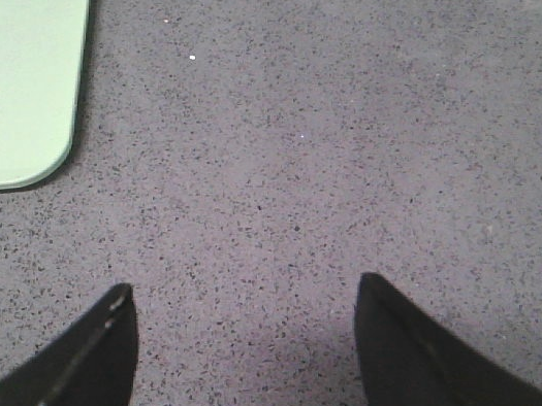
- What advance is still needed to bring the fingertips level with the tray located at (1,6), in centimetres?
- around 35.1 centimetres
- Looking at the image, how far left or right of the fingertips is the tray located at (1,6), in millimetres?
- 206 millimetres left
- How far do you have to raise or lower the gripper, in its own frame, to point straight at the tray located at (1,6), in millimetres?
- 55 millimetres up
